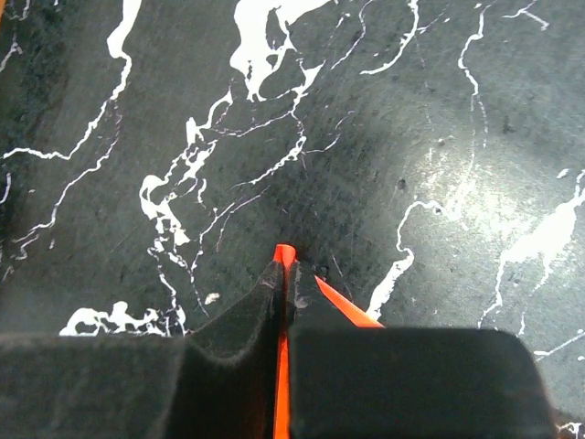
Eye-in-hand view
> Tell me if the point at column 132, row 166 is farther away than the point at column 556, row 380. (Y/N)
Y
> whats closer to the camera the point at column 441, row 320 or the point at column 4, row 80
point at column 441, row 320
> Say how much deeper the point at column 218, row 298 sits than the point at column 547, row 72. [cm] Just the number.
3.5
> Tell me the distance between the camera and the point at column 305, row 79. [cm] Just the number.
14.6
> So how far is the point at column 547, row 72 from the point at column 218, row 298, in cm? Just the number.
14.6
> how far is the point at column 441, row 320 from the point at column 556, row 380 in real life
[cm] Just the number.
4.6
